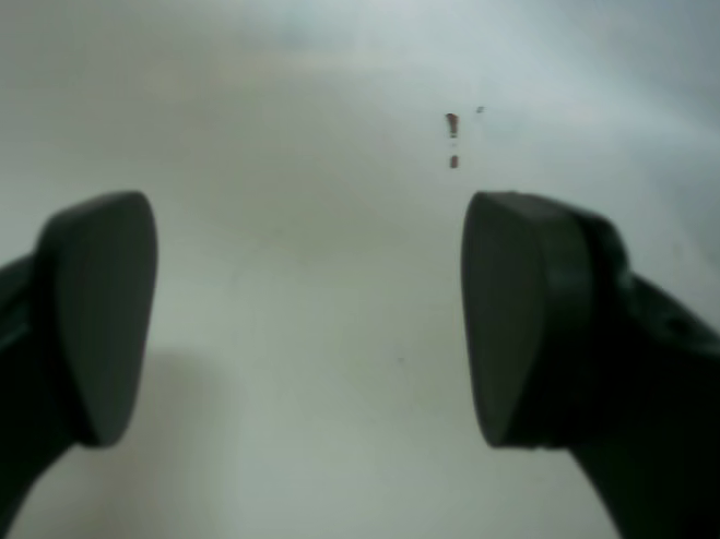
The range from the camera to the spot at pixel (x=706, y=295) is 18.3 centimetres.
The distance from the spot at pixel (x=149, y=145) to the spot at pixel (x=668, y=526) is 22.0 centimetres.
The spot at pixel (x=248, y=74) has a depth from the camera of 24.3 centimetres.
The estimated depth of the spot at pixel (x=149, y=145) from the camera is 23.8 centimetres.
